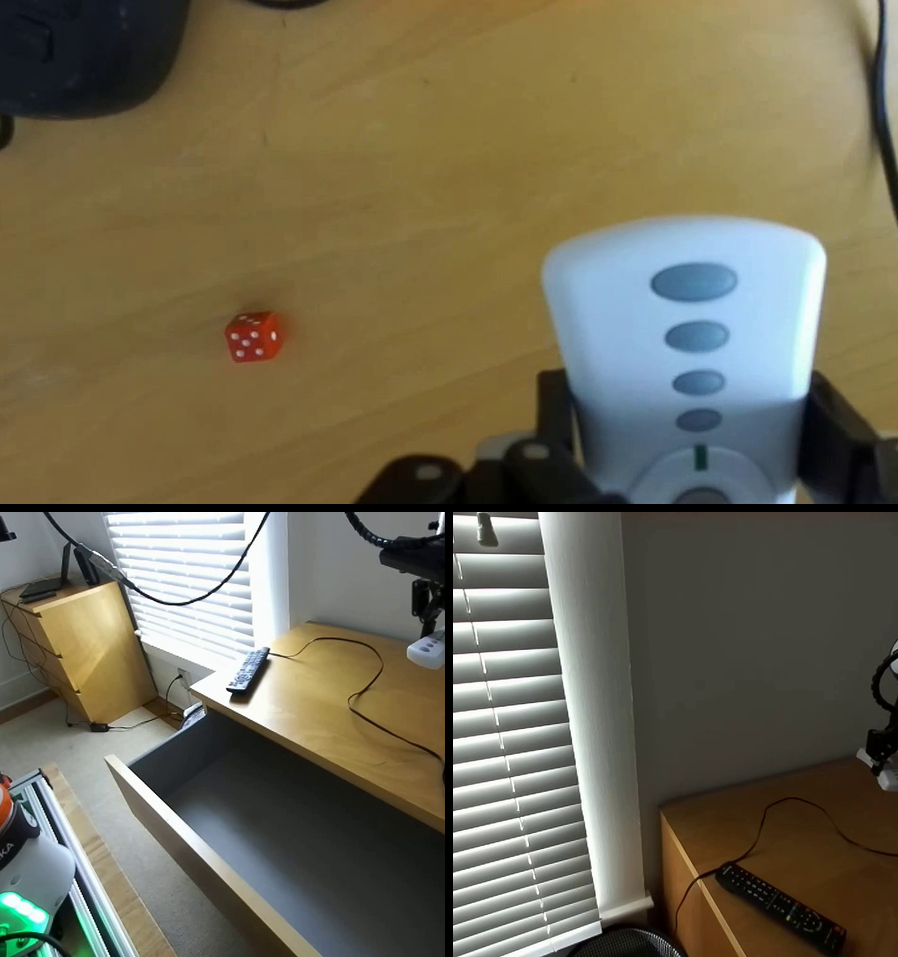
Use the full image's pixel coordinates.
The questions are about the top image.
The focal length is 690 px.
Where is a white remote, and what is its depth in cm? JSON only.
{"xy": [693, 362], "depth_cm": 14.3}
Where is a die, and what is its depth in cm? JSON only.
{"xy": [253, 338], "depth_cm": 26.8}
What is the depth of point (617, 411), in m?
0.147
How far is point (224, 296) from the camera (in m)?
0.277
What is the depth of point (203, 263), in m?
0.270
